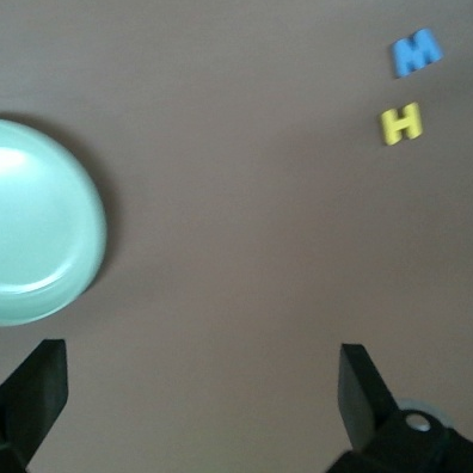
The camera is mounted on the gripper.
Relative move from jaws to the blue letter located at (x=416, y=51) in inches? 6.8 in right, 6.5 in up and 10.3 in forward.
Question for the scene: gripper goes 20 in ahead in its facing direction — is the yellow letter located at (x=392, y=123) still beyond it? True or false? False
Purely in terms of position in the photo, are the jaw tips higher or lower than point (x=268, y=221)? The jaw tips are lower in the photo.
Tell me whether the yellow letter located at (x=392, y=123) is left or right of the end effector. It's right for the yellow letter located at (x=392, y=123).
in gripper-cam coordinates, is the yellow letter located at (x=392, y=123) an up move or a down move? Go up to aim at the yellow letter located at (x=392, y=123).
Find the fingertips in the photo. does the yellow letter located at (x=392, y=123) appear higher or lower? In the photo, the yellow letter located at (x=392, y=123) appears higher than the fingertips.
